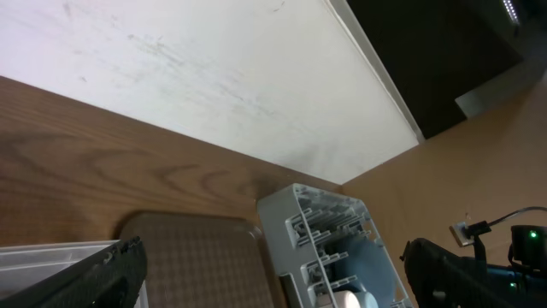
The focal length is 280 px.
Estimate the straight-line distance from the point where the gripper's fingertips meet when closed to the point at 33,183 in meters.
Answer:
0.351

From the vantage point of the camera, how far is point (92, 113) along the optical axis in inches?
16.55

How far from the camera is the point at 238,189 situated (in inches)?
24.27

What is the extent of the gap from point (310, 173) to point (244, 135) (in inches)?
15.85

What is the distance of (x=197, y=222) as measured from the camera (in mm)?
464

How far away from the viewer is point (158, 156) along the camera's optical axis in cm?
48.1

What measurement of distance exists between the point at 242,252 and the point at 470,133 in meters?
0.907

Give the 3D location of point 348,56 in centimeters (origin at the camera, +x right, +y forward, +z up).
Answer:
(13.9, 52.8, 18.6)

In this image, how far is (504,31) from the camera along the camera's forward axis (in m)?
0.753

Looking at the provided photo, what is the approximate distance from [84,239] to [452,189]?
106.4 cm

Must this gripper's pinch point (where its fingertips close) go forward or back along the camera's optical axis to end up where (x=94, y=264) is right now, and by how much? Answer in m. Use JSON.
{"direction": "back", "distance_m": 0.022}

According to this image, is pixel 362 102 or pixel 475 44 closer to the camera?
pixel 362 102

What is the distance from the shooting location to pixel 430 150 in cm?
103.6

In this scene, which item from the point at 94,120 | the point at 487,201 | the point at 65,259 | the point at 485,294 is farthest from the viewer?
the point at 487,201

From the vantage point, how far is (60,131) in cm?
36.8

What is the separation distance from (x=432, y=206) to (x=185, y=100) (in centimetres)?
92.9

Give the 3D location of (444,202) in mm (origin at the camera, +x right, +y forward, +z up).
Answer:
(597, 972, -169)

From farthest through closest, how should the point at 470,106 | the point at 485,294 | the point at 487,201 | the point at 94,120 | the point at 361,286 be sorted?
the point at 470,106, the point at 487,201, the point at 361,286, the point at 94,120, the point at 485,294

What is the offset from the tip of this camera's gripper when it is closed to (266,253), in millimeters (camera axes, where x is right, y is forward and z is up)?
(-18, 470, -169)

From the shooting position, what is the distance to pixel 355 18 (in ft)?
1.616

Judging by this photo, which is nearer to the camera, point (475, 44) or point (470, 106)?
point (475, 44)

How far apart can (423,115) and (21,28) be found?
108.7 centimetres

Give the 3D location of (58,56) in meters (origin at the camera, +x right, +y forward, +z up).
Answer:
(-0.275, 0.347, 0.124)

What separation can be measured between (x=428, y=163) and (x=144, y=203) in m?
0.984

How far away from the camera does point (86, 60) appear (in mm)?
365

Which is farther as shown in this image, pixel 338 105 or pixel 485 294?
pixel 338 105

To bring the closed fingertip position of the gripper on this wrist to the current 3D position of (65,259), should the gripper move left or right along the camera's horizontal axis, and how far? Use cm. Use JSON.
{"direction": "left", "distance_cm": 17.7}
